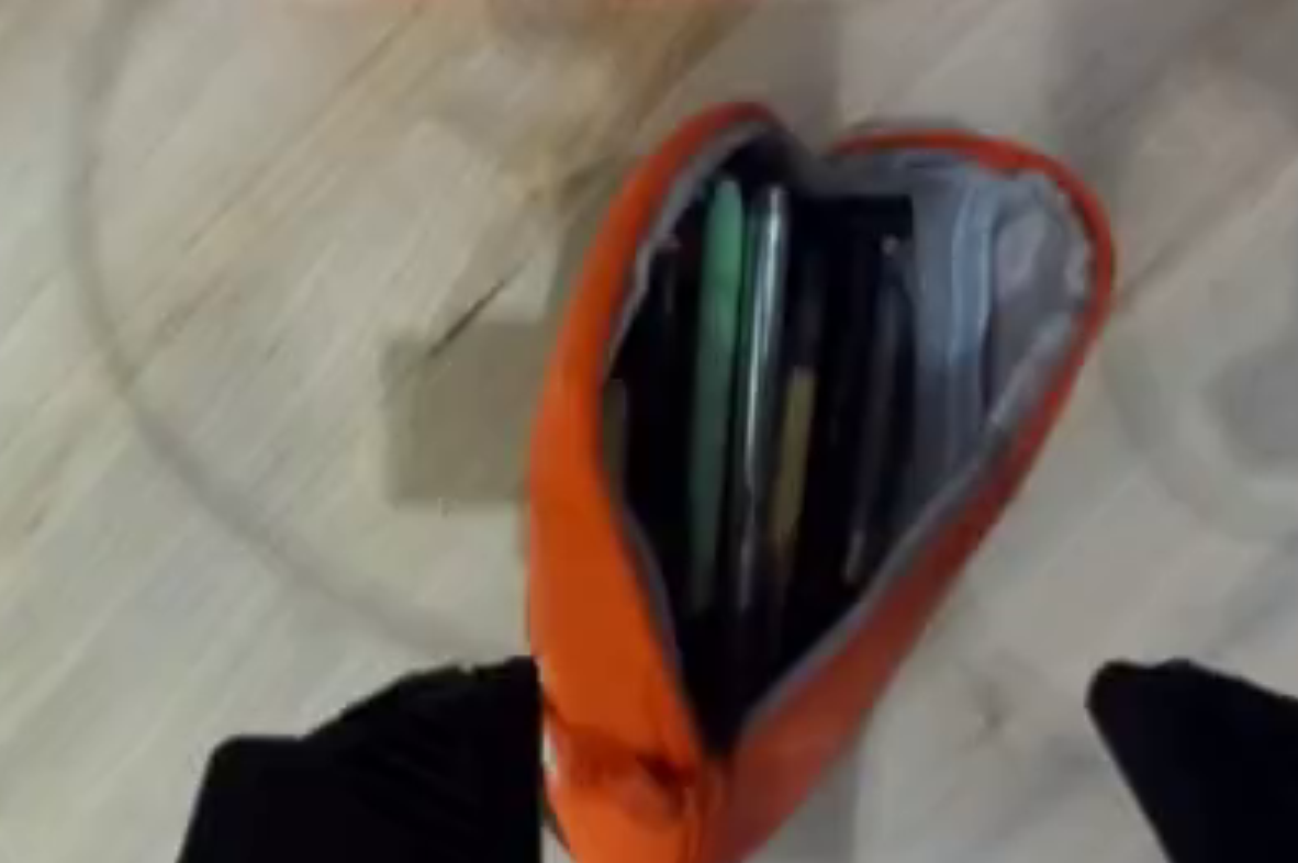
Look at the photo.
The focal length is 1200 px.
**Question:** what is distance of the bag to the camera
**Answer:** 287 mm.

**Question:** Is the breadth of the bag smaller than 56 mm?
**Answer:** No.

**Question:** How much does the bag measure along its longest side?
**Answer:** 215 mm.

